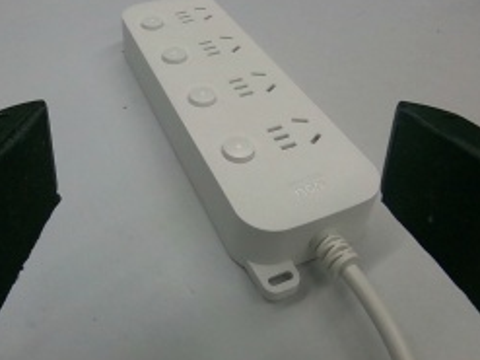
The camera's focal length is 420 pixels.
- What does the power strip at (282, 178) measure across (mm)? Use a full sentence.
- The estimated width of the power strip at (282, 178) is 75 mm.
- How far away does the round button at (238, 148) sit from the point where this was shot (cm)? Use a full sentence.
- The round button at (238, 148) has a depth from the camera of 19.1 cm.
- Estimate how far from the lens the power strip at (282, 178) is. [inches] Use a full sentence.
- Relative to the camera, the power strip at (282, 178) sits at a depth of 7.1 in.
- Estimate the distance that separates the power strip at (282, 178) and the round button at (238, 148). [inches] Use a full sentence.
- The power strip at (282, 178) and the round button at (238, 148) are 1.0 in apart.
